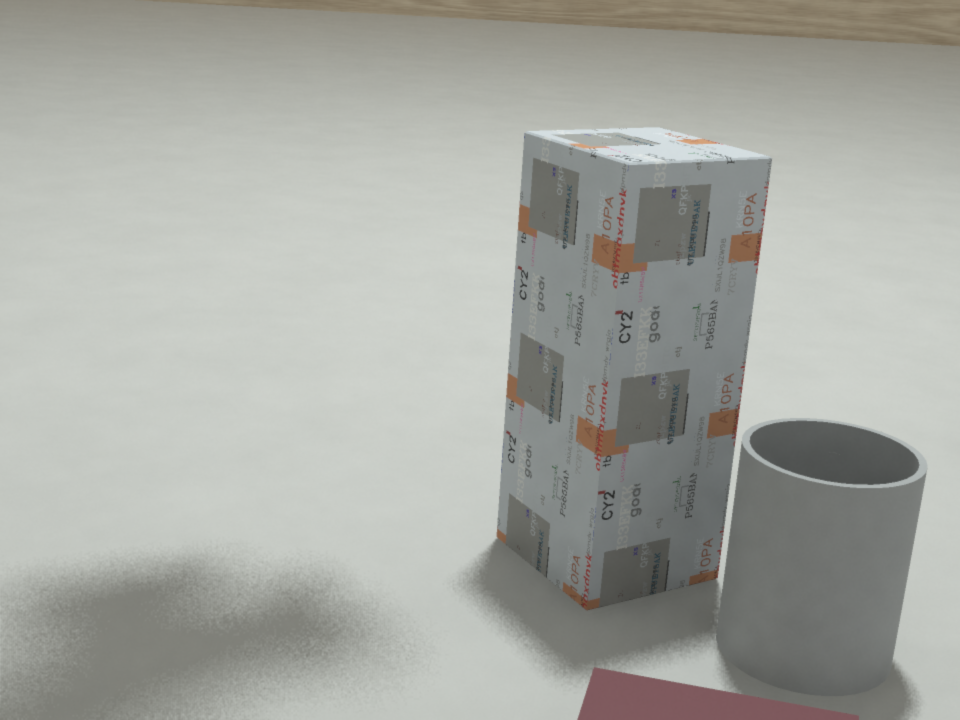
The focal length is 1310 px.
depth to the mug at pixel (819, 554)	48.6 cm
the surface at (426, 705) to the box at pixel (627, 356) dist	15.6 cm
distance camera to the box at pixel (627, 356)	52.3 cm
